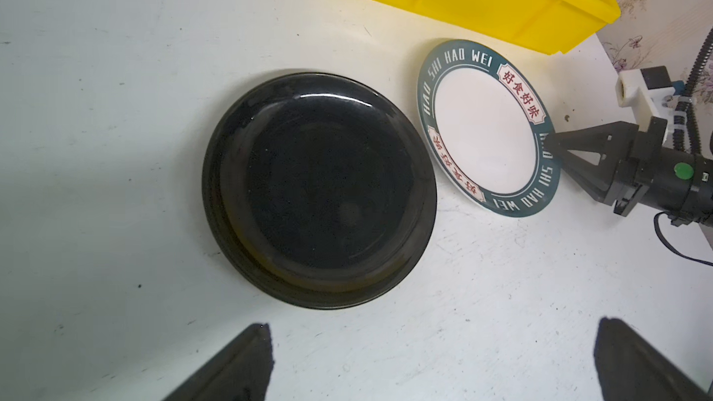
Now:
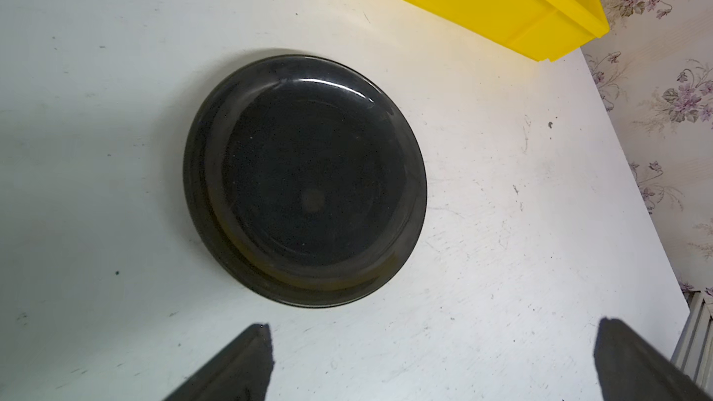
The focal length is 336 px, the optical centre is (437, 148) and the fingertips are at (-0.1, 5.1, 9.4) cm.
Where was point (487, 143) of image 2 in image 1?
[498, 141]
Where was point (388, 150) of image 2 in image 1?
[396, 155]
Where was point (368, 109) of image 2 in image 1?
[373, 116]
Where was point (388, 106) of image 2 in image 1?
[392, 111]
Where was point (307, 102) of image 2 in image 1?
[312, 116]
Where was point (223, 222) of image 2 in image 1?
[240, 234]
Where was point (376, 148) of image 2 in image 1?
[384, 153]
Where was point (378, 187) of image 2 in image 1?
[388, 193]
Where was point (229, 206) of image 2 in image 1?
[245, 219]
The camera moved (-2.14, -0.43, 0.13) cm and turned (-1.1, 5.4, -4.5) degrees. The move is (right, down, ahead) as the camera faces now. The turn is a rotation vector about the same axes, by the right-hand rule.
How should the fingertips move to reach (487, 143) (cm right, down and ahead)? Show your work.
In image 1: (498, 141)
Lens distortion: small
With the camera's turn undone = (498, 141) rotated by (1.1, -5.4, 4.5) degrees = (466, 138)
Disparity in x = 466 - 487 = -21 px
Pixels from centre = 466 - 437 = 29 px
Depth = (focal length * move right - pixels from centre * move ahead) / disparity = (336 * (-2.14) - 29 * 0.13) / (-21) = (-719.04 - 3.77) / (-21) = -722.81 / (-21) = 34.4 cm
Right of the camera = (x - centre x) * depth / focal length = (487 - 437) * 34.4 / 336 = 5.1 cm
Down from the camera = (y - centre y) * depth / focal length = (143 - 148) * 34.4 / 336 = -0.5 cm
From the fingertips = (right, down, depth) - fingertips = (5.1, -0.5, 34.4) - (-0.1, 5.1, 9.4) = (5.2, -5.6, 25.0) cm
Is that point where the fingertips would close? no
